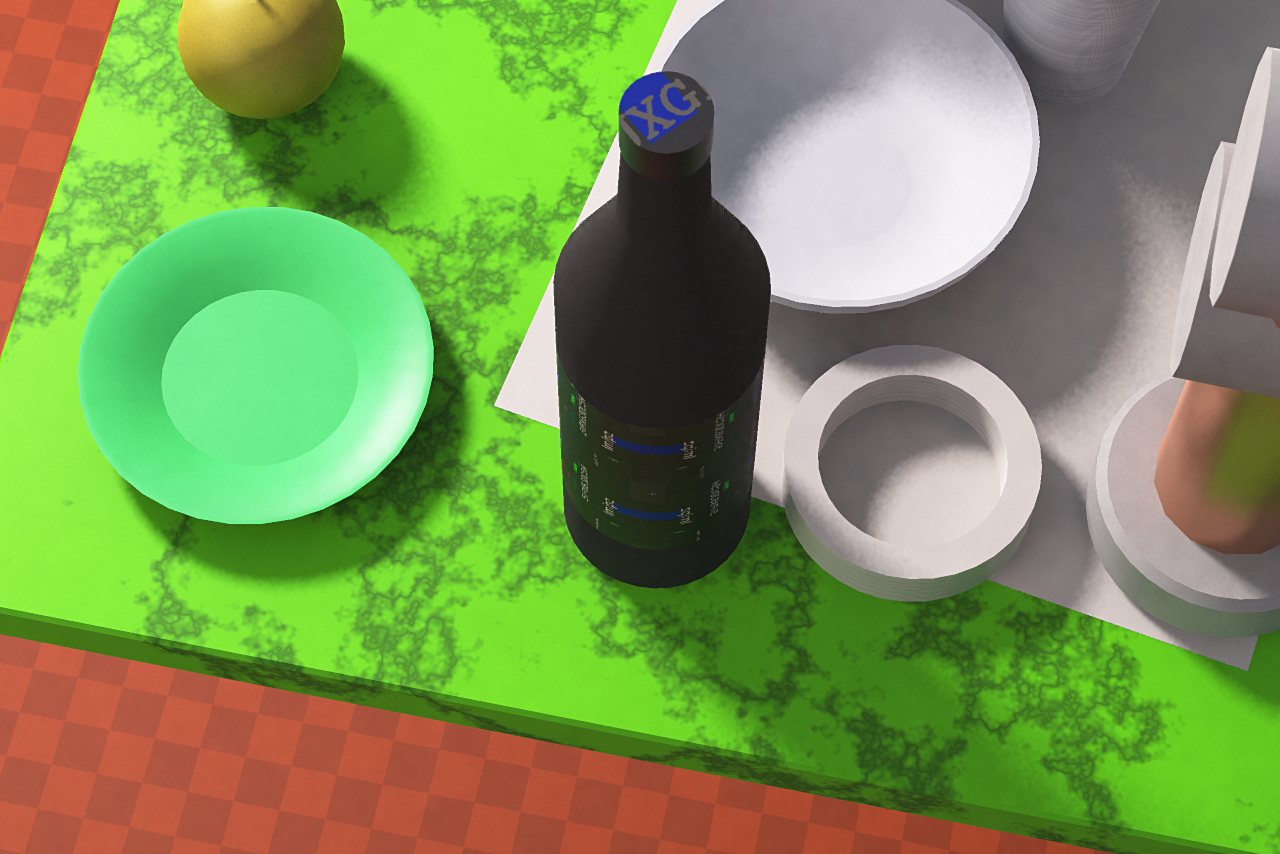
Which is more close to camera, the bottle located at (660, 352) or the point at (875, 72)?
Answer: bottle located at (660, 352)
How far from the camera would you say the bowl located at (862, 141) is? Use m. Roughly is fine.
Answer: 1.24
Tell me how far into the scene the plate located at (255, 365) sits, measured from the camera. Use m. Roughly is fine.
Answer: 1.20
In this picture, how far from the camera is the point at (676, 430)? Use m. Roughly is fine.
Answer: 1.02
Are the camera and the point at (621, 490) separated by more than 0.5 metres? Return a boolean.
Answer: True
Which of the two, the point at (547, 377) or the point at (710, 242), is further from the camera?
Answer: point at (547, 377)
